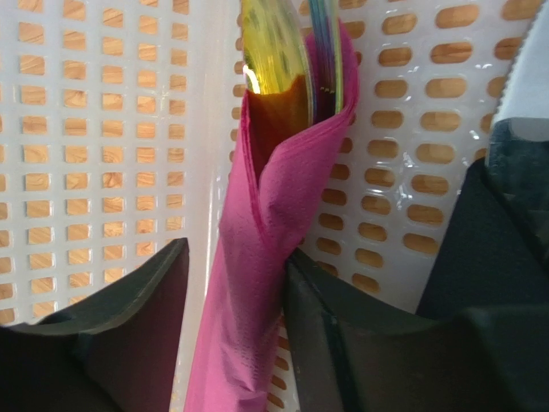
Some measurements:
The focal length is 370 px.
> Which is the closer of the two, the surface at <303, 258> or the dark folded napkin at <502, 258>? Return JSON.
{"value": "dark folded napkin at <502, 258>"}
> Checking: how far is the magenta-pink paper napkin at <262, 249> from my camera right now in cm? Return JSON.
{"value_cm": 11.8}
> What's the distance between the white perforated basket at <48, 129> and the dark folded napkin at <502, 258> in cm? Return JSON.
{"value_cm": 15.2}
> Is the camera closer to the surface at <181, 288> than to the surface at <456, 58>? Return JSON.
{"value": false}
